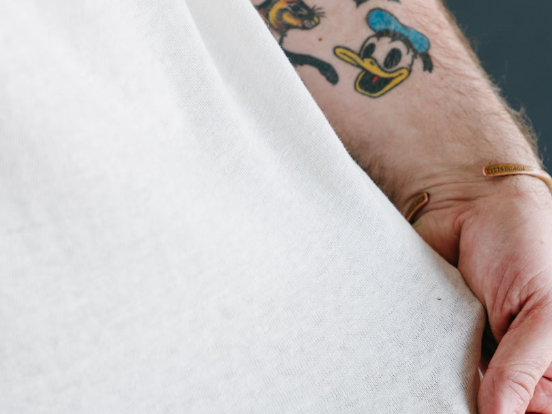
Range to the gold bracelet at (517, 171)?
46.5 centimeters.
